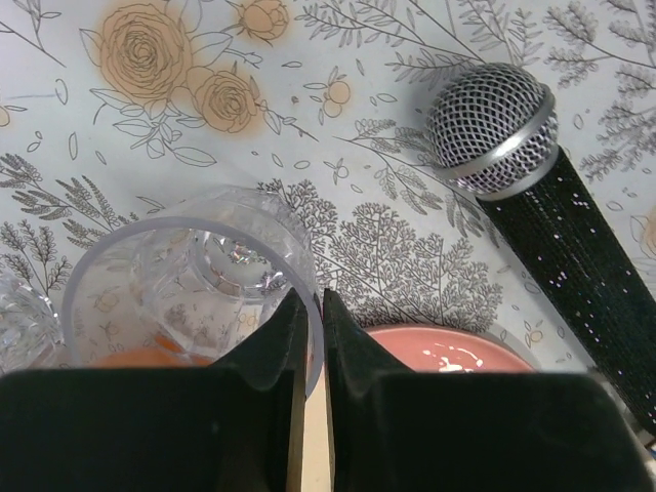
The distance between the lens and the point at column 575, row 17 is 0.17 m.
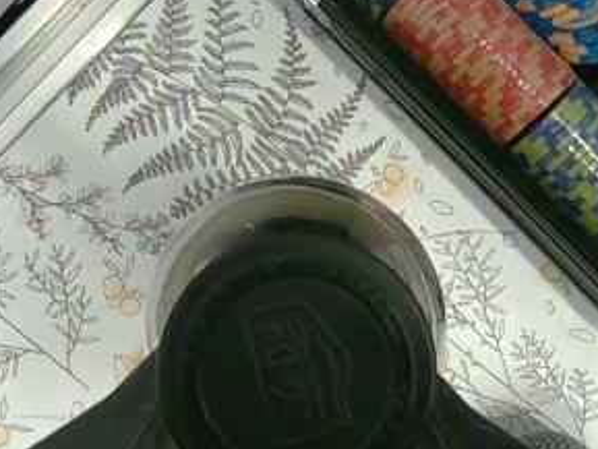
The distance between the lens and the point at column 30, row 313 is 0.34 m.
